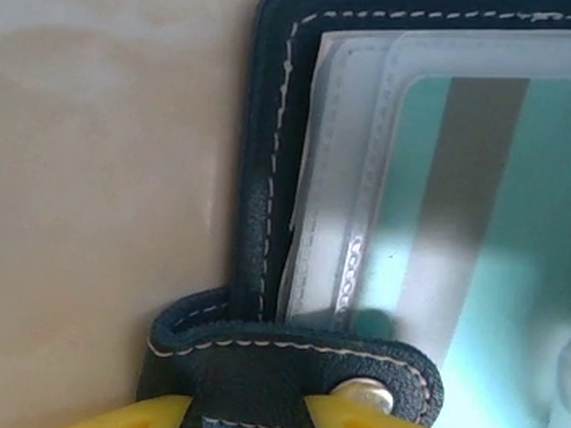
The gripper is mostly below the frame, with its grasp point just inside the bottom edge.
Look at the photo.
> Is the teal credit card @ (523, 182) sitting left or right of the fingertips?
right
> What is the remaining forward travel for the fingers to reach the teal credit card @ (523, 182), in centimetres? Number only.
1.7
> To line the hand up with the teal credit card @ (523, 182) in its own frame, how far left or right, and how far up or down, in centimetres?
right: 4.1, then up: 3.1
